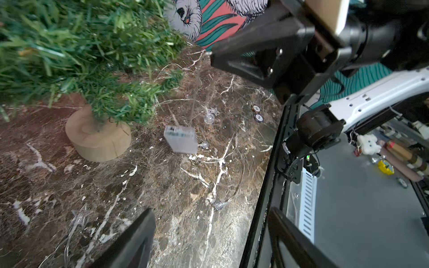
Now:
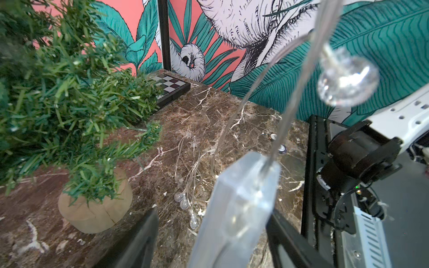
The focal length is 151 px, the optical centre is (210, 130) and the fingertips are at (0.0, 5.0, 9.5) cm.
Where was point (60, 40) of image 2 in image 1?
out of view
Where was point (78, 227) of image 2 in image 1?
[83, 155]
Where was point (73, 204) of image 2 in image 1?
[82, 133]
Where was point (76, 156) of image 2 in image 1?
[98, 87]
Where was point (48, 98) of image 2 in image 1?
[91, 26]
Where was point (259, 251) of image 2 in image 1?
[233, 188]
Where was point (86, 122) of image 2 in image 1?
[135, 55]
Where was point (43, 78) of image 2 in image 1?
[91, 5]
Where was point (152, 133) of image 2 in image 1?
[175, 78]
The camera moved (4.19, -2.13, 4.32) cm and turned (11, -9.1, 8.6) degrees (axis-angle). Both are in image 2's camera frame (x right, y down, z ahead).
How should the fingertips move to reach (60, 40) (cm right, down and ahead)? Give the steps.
Match in image 1: out of view, so can't triangulate
Estimated depth ~ 12.7 cm
Right of the camera ~ -12.7 cm
Down from the camera ~ -7.1 cm
From the fingertips = (right, down, depth) - fingertips = (-12.7, -7.1, 12.7) - (0.0, 5.0, 9.5) = (-12.7, -12.1, 3.2) cm
Between the fingers? no
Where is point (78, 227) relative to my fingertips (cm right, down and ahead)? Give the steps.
Match in image 1: (83, 155)
Lens distortion: small
With the camera's turn undone = (83, 155) rotated by (-11, 9.1, -8.6) degrees = (120, 198)
Disparity in x = 120 - 78 = 42 px
Pixels from centre = 120 - 210 = -90 px
Depth = (focal length * move right - pixels from centre * move ahead) / disparity = (151 * 4.19 - (-90) * 4.32) / 42 = (632.69 - (-388.8)) / 42 = 1021.49 / 42 = 24.3 cm
Right of the camera ~ -21.4 cm
Down from the camera ~ 14.9 cm
From the fingertips = (right, down, depth) - fingertips = (-21.4, 14.9, 24.3) - (0.0, 5.0, 9.5) = (-21.4, 9.9, 14.8) cm
Between the fingers? no
